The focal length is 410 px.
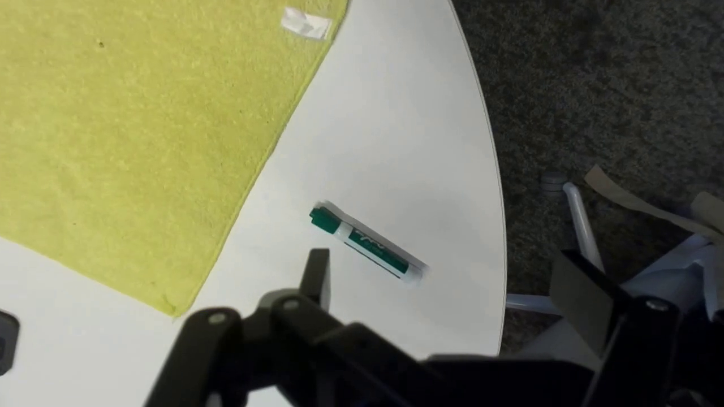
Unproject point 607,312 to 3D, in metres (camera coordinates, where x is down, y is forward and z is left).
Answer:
(0.032, 0.126, -0.073)

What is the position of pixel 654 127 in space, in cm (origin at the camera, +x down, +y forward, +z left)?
(-21.0, 110.4, -76.9)

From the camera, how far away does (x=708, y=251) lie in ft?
2.499

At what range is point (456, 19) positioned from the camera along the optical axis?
33.1cm

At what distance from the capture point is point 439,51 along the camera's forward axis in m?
0.338

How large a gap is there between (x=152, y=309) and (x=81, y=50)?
253 millimetres

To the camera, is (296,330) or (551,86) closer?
(296,330)

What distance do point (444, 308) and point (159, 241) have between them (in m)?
0.289

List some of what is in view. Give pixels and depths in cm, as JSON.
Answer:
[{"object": "green dry-erase marker", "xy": [366, 244], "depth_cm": 38.0}, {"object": "yellow towel", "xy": [129, 141], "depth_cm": 37.2}]

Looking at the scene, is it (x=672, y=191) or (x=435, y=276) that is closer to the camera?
(x=435, y=276)

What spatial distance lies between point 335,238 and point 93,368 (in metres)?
0.320

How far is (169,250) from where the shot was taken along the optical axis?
16.03 inches

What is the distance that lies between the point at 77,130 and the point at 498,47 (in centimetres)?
97.1

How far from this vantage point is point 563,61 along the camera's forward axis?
1.061m

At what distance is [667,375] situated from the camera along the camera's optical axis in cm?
8.3

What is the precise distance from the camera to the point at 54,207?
39.6cm

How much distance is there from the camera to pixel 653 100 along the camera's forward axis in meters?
1.079
